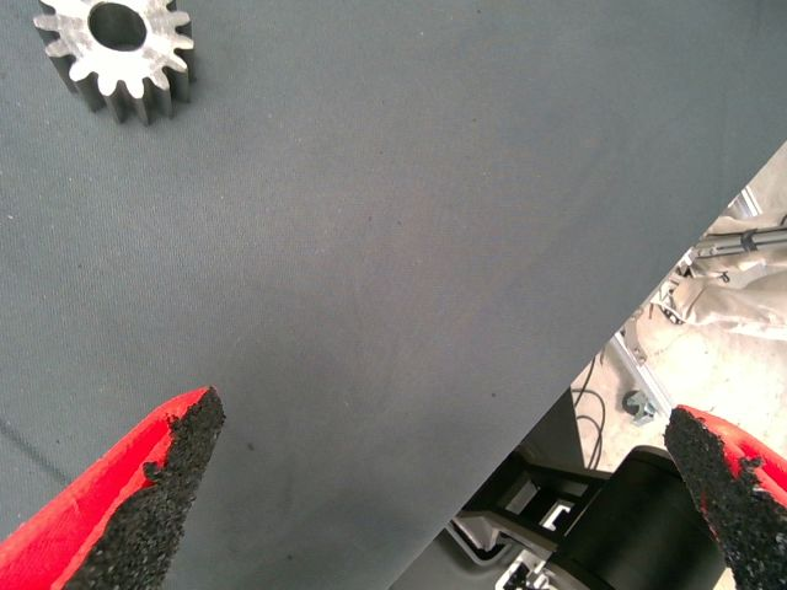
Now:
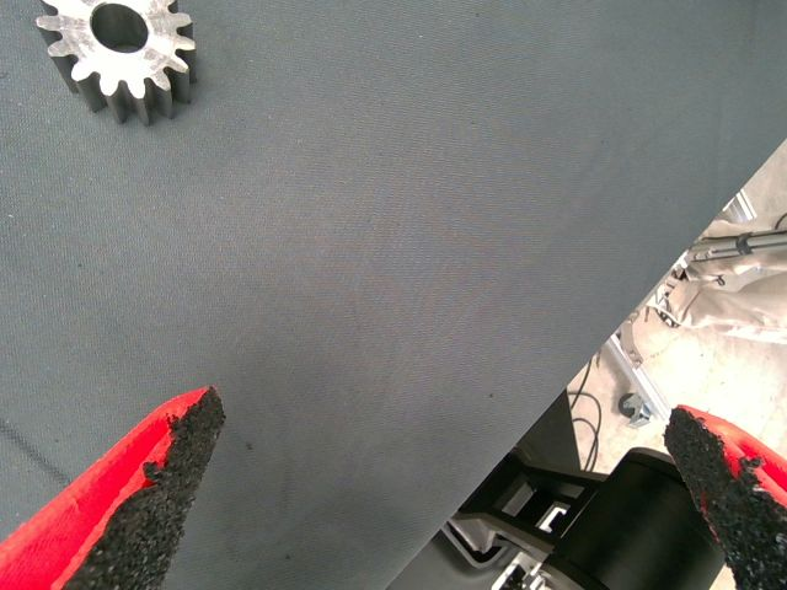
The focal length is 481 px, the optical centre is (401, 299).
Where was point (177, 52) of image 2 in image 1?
[176, 51]
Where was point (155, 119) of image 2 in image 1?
[154, 119]
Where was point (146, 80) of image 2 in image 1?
[145, 80]
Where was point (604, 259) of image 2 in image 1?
[607, 258]
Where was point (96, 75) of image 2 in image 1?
[94, 75]
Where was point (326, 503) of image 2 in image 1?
[328, 503]
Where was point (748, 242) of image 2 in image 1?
[753, 239]
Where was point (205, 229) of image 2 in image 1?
[206, 229]
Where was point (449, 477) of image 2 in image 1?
[451, 477]
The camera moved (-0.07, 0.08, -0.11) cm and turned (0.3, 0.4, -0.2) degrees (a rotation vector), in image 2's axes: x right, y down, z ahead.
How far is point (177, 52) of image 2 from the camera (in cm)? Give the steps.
Same point in image 1: (176, 51)
Lens distortion: small
Corrected for the turn = (176, 51) rotated by (-0.3, -0.4, 0.2) degrees = (173, 53)
Shift in x = 173 - 177 = -4 px, too small to triangulate
Depth ≈ 14.9 cm
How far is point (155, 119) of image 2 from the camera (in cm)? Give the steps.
Same point in image 1: (154, 119)
Lens distortion: small
Corrected for the turn = (154, 119) rotated by (-0.3, -0.4, 0.2) degrees = (151, 120)
Shift in x = 151 - 155 = -4 px, too small to triangulate
Depth ≈ 16.6 cm
